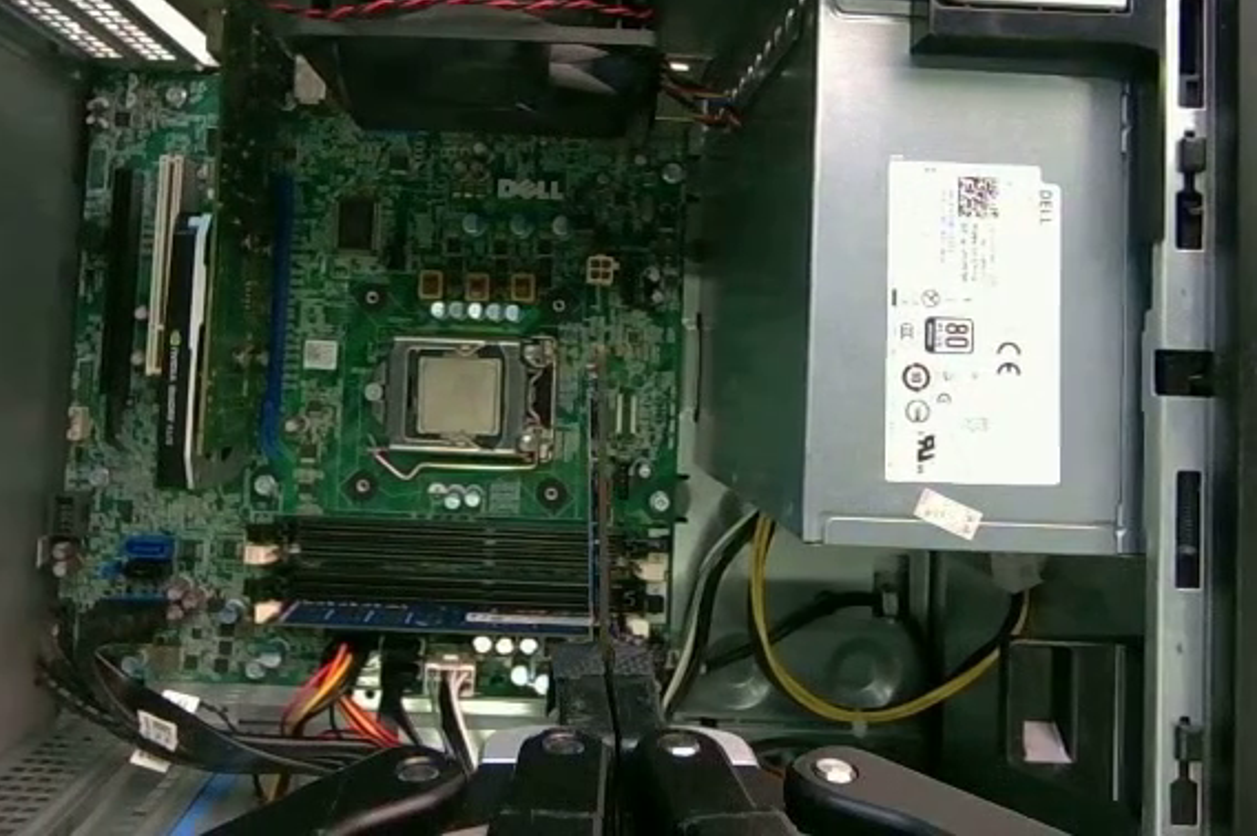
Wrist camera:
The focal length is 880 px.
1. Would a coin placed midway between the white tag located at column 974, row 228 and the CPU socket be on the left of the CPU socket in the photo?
no
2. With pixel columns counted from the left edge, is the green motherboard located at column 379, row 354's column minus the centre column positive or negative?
negative
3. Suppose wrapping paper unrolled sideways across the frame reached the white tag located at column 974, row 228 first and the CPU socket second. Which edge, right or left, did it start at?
right
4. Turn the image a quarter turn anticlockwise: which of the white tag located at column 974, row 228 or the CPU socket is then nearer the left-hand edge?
the white tag
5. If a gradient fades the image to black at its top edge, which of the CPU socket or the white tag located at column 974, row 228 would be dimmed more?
the white tag
